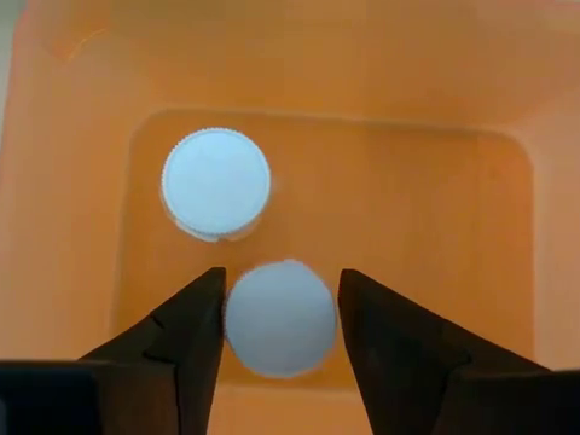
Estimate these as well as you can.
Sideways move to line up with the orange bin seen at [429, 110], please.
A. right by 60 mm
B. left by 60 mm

A. right by 60 mm

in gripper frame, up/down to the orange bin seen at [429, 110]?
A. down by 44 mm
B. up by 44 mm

B. up by 44 mm

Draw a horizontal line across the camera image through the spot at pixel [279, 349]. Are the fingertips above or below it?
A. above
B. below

A. above

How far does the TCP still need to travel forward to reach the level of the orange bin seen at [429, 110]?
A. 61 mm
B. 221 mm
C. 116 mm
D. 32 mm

A. 61 mm

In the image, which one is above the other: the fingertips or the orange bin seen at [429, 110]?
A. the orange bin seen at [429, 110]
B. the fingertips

A. the orange bin seen at [429, 110]

